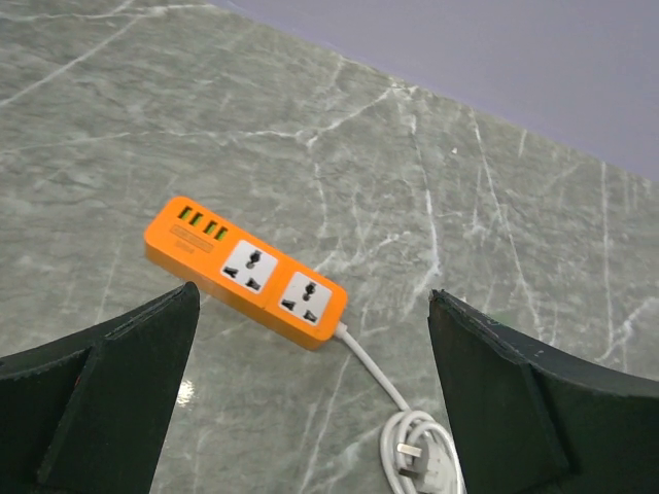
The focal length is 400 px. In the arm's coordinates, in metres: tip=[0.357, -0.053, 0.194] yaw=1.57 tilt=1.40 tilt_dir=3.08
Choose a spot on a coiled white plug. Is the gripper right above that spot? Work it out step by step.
Coiled white plug: pixel (422, 459)
Spot straight below the gripper: (233, 384)
Gap right in the picture ≈ 0.137 m
Gap up in the picture ≈ -0.048 m
Picture right, in the arm's axes = (cos(yaw), sin(yaw)) = (cos(1.57), sin(1.57)) = (0.001, 1.000)
Picture up, in the arm's axes = (-sin(yaw), cos(yaw)) = (-1.000, 0.001)
Move = gap right × picture right + gap up × picture up = 0.137 × (0.001, 1.000) + (-0.048) × (-1.000, 0.001) = (0.048, 0.137) m
New position = tip + move = (0.357, -0.053) + (0.048, 0.137) = (0.405, 0.084) m
Length of the move = √(0.048² + 0.137²) = 0.145 m
Lined up (within 0.02 m)? 0.145 ≥ 0.02, so no
